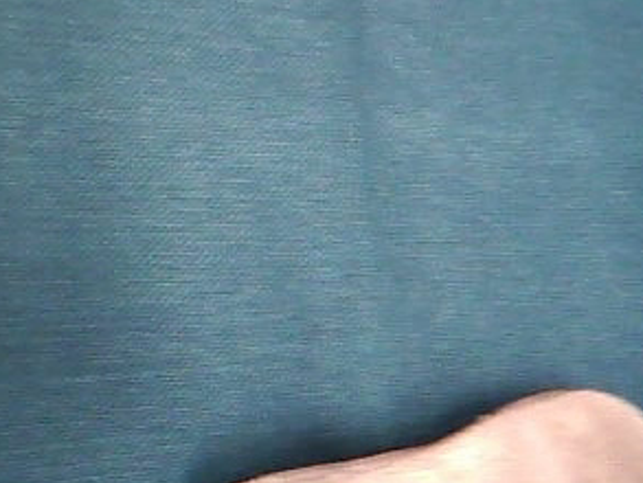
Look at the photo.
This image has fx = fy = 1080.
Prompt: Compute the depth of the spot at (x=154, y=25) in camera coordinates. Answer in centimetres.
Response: The camera is 33.4 centimetres from the spot at (x=154, y=25).

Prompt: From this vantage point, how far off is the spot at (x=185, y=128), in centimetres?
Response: Approximately 32.9 centimetres.

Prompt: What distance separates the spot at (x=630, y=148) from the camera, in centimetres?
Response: Close to 39.7 centimetres.

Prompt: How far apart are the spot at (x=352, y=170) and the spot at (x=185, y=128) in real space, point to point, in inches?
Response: Roughly 2.2 inches.

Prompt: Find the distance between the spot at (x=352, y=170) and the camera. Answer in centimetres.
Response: Somewhere near 34.7 centimetres.

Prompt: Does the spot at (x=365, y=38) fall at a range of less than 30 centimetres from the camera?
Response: no

